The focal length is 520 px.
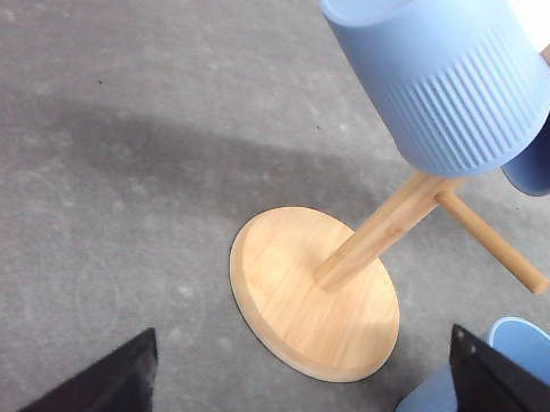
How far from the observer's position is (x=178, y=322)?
34.2 centimetres

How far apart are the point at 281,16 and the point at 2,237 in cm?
48.5

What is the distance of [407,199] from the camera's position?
33.0cm

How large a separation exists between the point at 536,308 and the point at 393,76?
456mm

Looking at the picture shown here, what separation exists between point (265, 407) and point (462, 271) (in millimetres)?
289

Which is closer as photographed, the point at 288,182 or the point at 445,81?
the point at 445,81

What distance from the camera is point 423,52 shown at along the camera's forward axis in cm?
19.2

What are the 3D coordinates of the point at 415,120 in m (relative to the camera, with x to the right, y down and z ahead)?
(0.061, -0.037, 0.225)

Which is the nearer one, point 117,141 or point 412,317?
point 117,141

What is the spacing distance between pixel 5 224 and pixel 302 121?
0.319 metres

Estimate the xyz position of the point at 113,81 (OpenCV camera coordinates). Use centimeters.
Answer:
(-13.7, -10.6, 45.7)

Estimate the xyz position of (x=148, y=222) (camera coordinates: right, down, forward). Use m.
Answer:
(-0.091, 0.012, 0.381)

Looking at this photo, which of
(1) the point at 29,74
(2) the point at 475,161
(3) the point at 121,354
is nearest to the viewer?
(3) the point at 121,354

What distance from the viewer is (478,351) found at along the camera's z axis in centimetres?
10.9

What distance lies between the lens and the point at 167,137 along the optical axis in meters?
0.446

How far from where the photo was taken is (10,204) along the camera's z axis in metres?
0.340

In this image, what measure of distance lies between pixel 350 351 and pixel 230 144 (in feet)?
0.707

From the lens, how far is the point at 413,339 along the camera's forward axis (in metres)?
0.434

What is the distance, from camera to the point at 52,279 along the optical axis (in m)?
0.321

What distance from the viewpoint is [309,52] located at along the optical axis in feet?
2.202

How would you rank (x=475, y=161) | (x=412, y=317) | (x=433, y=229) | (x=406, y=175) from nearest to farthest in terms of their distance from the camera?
1. (x=475, y=161)
2. (x=412, y=317)
3. (x=433, y=229)
4. (x=406, y=175)

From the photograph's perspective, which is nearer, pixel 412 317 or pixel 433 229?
pixel 412 317

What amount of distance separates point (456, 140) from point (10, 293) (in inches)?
10.06
